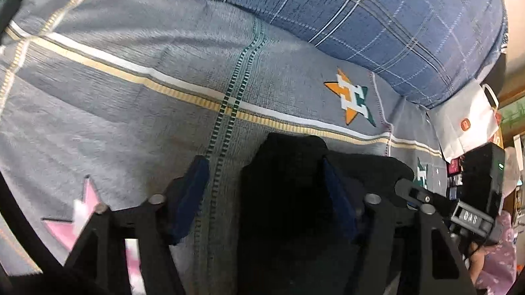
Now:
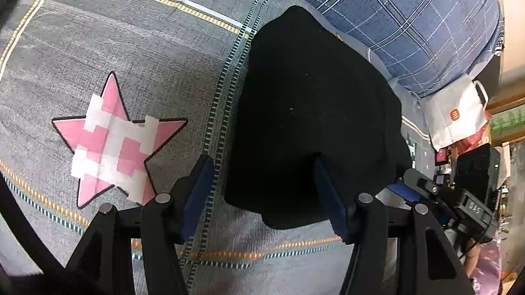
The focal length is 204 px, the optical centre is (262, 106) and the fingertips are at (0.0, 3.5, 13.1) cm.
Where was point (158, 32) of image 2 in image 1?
[125, 124]
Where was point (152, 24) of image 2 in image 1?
[117, 113]
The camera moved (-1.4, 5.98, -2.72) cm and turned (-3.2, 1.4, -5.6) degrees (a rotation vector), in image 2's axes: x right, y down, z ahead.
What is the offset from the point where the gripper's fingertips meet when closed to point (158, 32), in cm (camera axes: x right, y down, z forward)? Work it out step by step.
Same point in image 1: (125, 124)
Lens distortion: too large to triangulate
Estimated depth ~ 15.7 cm
Right of the camera ~ -9.3 cm
Down from the camera ~ -6.6 cm
From the fingertips = (right, down, depth) - fingertips = (-9.3, -6.6, 15.7) - (0.0, 3.5, 13.1) = (-9.3, -10.1, 2.6) cm
Between the fingers? no
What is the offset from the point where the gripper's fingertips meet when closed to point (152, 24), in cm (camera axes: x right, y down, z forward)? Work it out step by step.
Same point in image 1: (117, 113)
Lens distortion: too large to triangulate
Estimated depth ~ 15.6 cm
Right of the camera ~ -10.1 cm
Down from the camera ~ -7.5 cm
From the fingertips = (right, down, depth) - fingertips = (-10.1, -7.5, 15.6) - (0.0, 3.5, 13.1) = (-10.1, -11.0, 2.5) cm
Between the fingers? no
